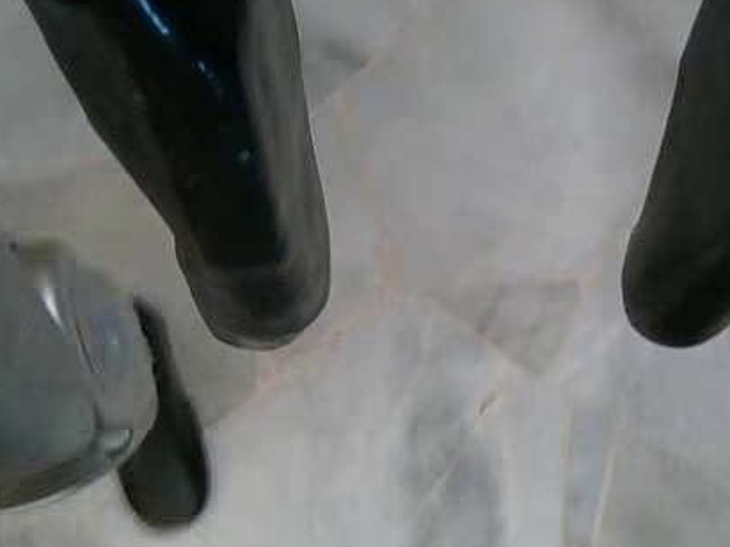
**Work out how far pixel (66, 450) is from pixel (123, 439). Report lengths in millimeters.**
The actual distance between pixel (66, 450) and pixel (123, 439) is close to 53 millimeters.

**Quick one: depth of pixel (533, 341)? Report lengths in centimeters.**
Pixel (533, 341) appears at a camera distance of 63 centimeters.

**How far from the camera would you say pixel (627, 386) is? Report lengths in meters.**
Along the camera's viewing axis, pixel (627, 386) is 0.62 meters out.

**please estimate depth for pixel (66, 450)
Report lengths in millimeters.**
From the viewpoint of this photo, pixel (66, 450) is 227 millimeters away.

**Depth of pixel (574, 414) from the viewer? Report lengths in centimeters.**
The depth of pixel (574, 414) is 61 centimeters.

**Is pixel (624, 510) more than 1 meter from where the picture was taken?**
no

